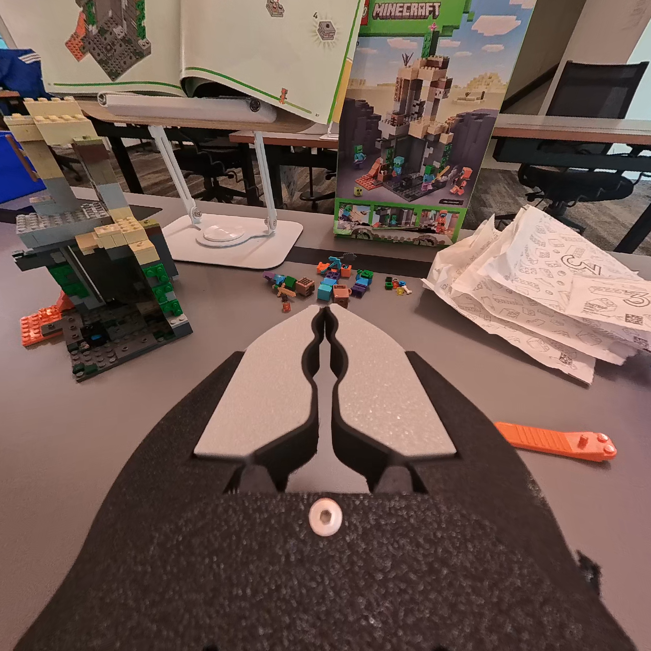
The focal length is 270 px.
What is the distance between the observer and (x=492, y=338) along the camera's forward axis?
0.903ft

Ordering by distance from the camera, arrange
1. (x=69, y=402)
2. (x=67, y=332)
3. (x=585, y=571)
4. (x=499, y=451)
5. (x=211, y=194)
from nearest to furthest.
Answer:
(x=499, y=451), (x=585, y=571), (x=69, y=402), (x=67, y=332), (x=211, y=194)

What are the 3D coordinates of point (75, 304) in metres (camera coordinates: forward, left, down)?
(0.280, 0.256, -0.021)

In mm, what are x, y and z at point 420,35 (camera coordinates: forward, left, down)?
(297, -104, -316)

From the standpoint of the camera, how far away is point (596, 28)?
3442 mm

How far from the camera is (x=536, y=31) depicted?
406.4 cm

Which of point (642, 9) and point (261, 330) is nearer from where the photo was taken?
point (261, 330)

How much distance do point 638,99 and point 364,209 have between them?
189.27 inches

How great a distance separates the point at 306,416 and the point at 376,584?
0.120 ft

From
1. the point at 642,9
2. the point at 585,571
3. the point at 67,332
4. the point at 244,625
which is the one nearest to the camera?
the point at 244,625

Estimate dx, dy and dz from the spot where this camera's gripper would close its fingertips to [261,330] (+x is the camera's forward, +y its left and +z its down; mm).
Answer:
(136, 66, 14)

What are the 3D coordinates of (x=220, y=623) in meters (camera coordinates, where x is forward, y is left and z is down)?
(0.038, 0.015, 0.042)

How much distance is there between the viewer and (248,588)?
0.136 ft

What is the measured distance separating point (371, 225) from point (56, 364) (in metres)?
0.41

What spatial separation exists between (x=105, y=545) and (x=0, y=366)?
31.3 cm

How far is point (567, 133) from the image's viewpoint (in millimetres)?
1146

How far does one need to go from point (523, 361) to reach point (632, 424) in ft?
0.26

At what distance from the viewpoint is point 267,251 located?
400mm

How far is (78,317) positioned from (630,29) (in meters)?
5.38

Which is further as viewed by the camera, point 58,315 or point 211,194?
point 211,194

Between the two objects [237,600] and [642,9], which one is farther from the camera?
[642,9]

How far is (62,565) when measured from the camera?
0.14 meters

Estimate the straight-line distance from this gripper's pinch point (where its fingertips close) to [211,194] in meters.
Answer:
2.53

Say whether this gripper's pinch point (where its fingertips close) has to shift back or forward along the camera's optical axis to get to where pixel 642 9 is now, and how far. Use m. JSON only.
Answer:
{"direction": "forward", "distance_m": 2.641}

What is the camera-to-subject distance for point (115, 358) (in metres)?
0.24

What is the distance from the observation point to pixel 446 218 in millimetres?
401

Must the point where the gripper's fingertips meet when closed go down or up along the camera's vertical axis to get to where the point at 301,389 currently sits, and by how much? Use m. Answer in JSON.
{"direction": "down", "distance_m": 0.027}
